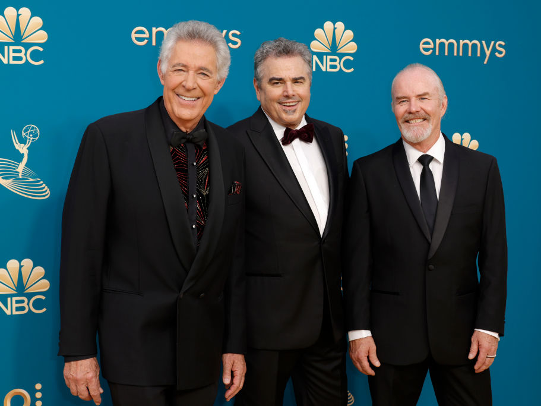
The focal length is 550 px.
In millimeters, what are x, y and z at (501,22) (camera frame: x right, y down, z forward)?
(1225, -954, 2898)

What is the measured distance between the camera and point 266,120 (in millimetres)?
2171

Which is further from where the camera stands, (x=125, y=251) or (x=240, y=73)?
(x=240, y=73)

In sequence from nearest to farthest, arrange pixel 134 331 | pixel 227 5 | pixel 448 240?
1. pixel 134 331
2. pixel 448 240
3. pixel 227 5

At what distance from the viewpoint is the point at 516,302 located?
2986 mm

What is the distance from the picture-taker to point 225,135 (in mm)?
1928

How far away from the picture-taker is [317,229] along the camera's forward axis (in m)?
2.06

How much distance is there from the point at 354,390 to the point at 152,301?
1.58m

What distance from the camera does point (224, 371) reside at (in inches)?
76.1

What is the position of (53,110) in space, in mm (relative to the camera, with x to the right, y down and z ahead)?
(-917, -392, 2347)

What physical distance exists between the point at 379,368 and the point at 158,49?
5.40 feet

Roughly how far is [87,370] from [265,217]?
80 cm

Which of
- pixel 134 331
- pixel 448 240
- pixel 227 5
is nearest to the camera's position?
pixel 134 331

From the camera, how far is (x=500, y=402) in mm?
2994

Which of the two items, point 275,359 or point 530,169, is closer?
point 275,359

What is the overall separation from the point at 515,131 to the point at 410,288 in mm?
1396

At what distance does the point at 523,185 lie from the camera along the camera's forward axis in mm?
2960

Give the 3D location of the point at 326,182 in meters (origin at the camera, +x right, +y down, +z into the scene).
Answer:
(0.22, -0.08, 2.18)

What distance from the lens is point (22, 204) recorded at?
7.63 ft

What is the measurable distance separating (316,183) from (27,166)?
122cm

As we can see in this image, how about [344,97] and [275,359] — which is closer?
[275,359]

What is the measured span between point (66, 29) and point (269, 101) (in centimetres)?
94

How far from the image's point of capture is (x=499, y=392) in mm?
2994
